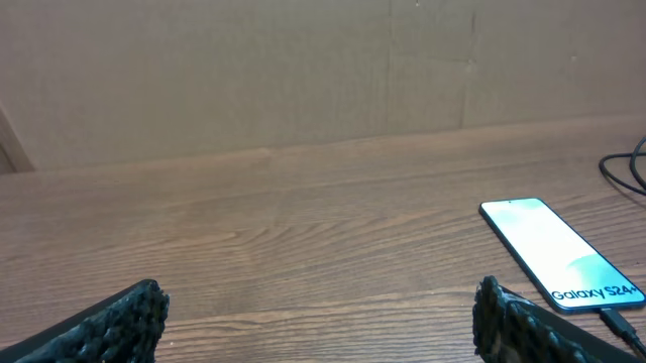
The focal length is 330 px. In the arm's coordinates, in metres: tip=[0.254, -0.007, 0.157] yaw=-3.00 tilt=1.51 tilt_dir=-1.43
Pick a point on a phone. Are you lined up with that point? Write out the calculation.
Phone: pixel (581, 283)
Going straight down, the gripper lands: below the picture
Gap right in the picture ≈ 0.220 m
Gap up in the picture ≈ 0.139 m
Picture right, in the arm's axes = (cos(yaw), sin(yaw)) = (cos(-3.00), sin(-3.00)) = (-0.990, -0.141)
Picture up, in the arm's axes = (-sin(yaw), cos(yaw)) = (0.141, -0.990)
Move = gap right × picture right + gap up × picture up = 0.220 × (-0.990, -0.141) + 0.139 × (0.141, -0.990) = (-0.198, -0.169) m
Goal = tip + move = (0.254, -0.007) + (-0.198, -0.169) = (0.056, -0.176) m
Length of the move = √((-0.198)² + (-0.169)²) = 0.260 m
Lined up (within 0.02 m)? 0.260 ≥ 0.02, so no
